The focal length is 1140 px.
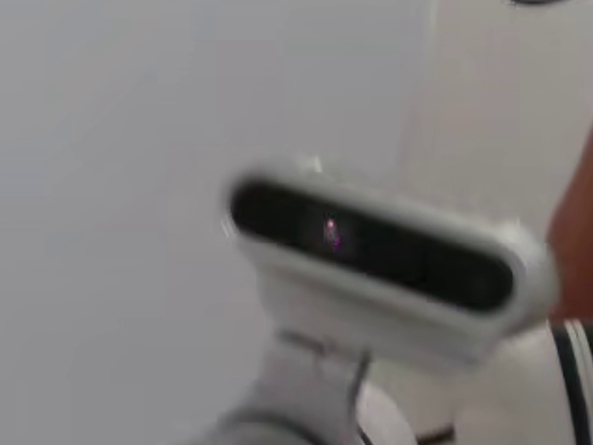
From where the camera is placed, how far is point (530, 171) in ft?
5.876

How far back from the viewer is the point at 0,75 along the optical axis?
2.499 feet

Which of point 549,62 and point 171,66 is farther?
point 549,62

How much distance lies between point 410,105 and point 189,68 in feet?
0.489

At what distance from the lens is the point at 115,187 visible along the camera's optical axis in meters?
0.754

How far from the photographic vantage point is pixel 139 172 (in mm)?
754

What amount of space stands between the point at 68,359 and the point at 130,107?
0.172m

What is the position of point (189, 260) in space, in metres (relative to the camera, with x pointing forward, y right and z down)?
(0.749, -0.070, 0.025)

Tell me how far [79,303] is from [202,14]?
21.0 cm

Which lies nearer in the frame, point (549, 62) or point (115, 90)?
point (115, 90)

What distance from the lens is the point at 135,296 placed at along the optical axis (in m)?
0.748

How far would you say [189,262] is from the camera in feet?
2.456

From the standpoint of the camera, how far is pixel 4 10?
2.509 feet

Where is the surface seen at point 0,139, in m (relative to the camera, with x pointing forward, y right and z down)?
(0.758, -0.198, -0.056)

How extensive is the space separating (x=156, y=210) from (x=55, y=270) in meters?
0.078

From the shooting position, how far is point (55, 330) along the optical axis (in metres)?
0.748

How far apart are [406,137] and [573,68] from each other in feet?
3.682

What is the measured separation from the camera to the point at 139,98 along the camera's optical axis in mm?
758

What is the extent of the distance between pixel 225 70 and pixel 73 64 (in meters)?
0.102

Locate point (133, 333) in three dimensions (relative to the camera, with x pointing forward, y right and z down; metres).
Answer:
(0.746, -0.107, 0.073)
